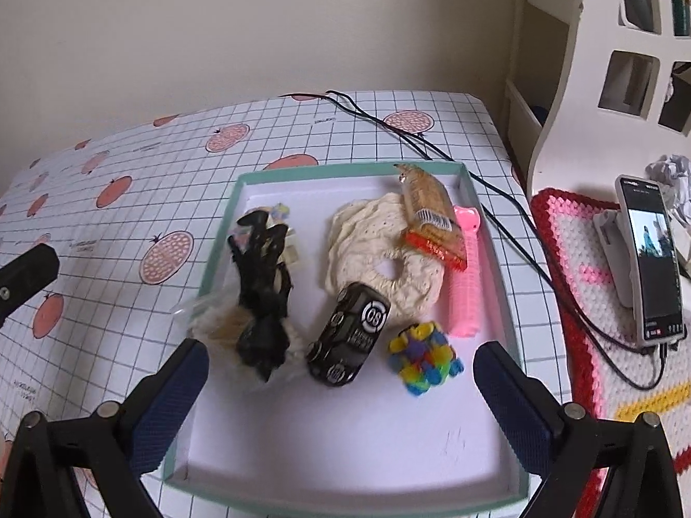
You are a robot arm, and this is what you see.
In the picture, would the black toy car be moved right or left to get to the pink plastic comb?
Right
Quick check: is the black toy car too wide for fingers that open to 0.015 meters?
Yes
